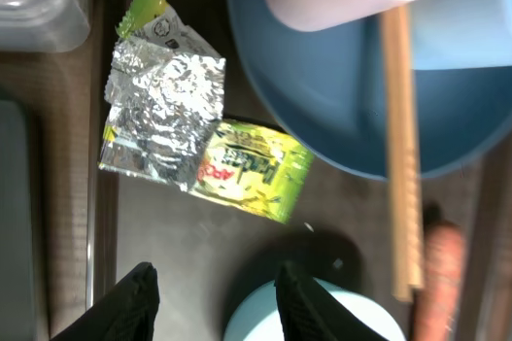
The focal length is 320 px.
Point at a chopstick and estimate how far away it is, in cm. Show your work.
Pixel: (404, 185)
Endpoints: (388, 154), (417, 153)
Size in pixels = √((417 − 388)² + (154 − 153)²) = 29 px
Real size ≈ 1.6 cm
Depth = focal length × real size ÷ size in pixels = 320 × 1.6 ÷ 29 = 17.7 cm
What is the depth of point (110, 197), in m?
0.191
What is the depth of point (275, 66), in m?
0.198
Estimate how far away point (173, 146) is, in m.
0.181
